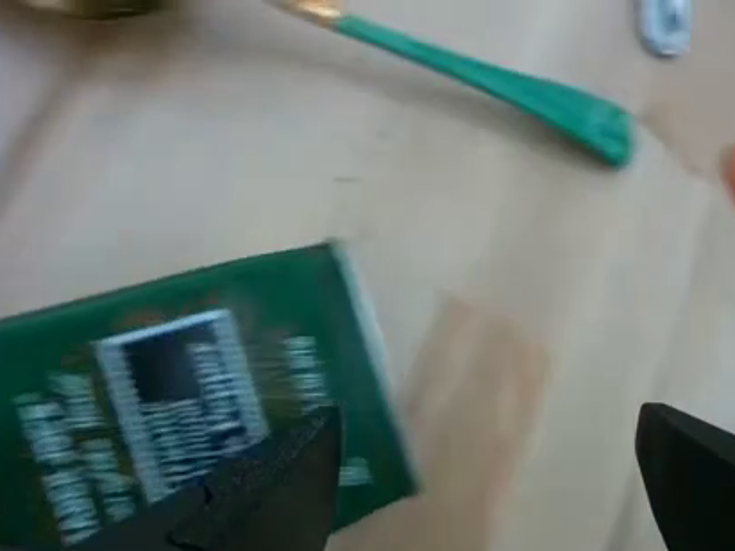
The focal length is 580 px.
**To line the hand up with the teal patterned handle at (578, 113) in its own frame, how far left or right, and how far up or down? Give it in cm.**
It's 3.3 centimeters to the right and 5.7 centimeters up.

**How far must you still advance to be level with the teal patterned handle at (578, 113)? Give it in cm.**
It's 9.4 centimeters.

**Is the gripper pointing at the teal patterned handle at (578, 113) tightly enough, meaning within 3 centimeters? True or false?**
false

